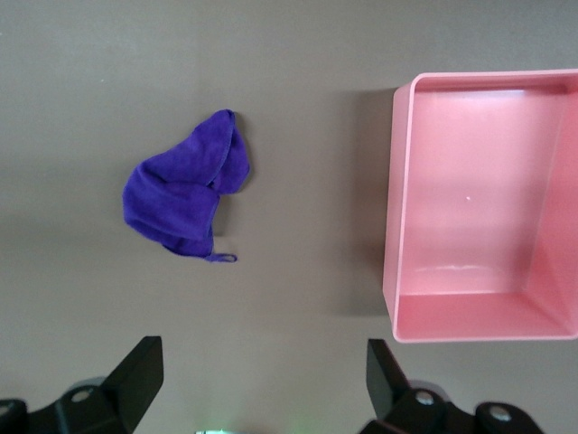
What lateral offset separates the purple cloth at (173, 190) from the gripper's fingertips? -> 0.132 metres left, approximately.
What forward distance along the tool axis separates the fingertips from the purple cloth? -> Roughly 0.281 metres ahead of the tips.
In the image seen by the wrist camera, must the arm shift upward or downward to aim at the purple cloth? -> In the picture, up.
